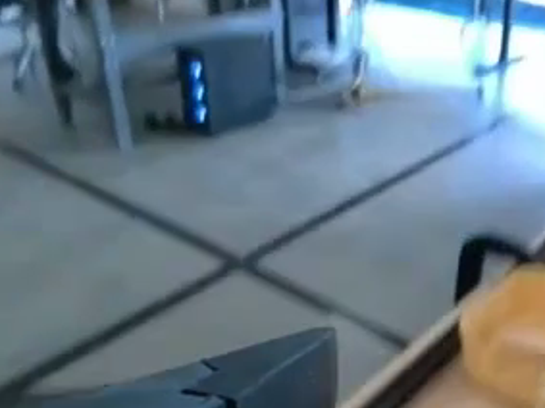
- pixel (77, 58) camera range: 12.1 ft
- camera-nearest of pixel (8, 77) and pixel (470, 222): pixel (470, 222)
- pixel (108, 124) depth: 12.7 ft
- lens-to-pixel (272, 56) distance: 12.2 ft
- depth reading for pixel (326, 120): 12.4 ft
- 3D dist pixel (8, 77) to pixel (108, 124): 3.9 ft
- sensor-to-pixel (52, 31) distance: 11.9 ft
